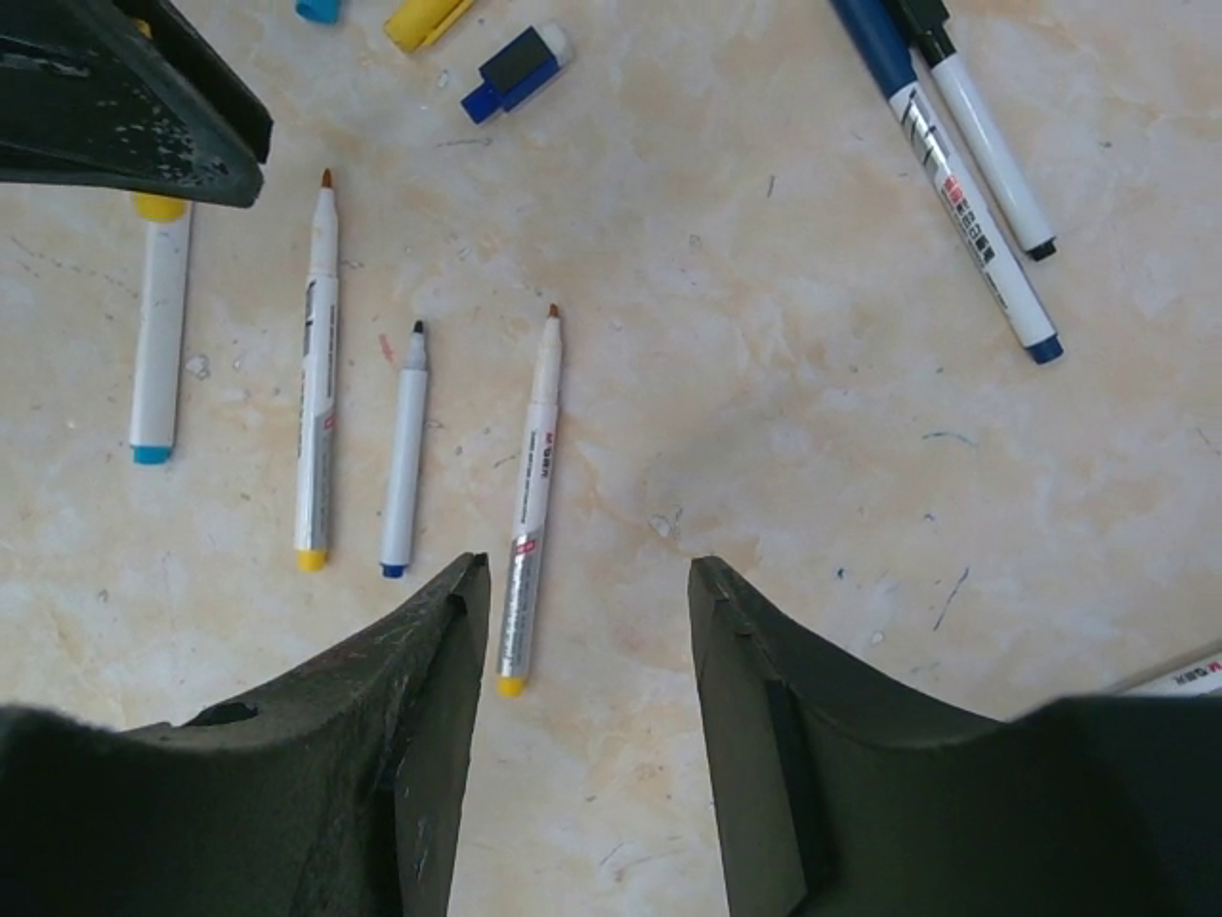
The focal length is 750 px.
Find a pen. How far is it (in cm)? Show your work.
Location: (545, 392)
Opposite edges: (508, 696), (556, 306)
Size in the image = √((556 − 508)² + (696 − 306)²) = 393 px
Real size ≈ 13.3 cm
Depth = focal length × real size / size in the image = 750 × 13.3 / 393 = 25.4 cm
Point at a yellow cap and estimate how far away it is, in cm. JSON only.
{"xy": [312, 562], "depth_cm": 25.4}
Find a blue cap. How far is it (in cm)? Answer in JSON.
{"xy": [142, 453], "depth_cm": 25.2}
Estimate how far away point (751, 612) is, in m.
0.110
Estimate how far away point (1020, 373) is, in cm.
25.0
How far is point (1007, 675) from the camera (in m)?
0.257
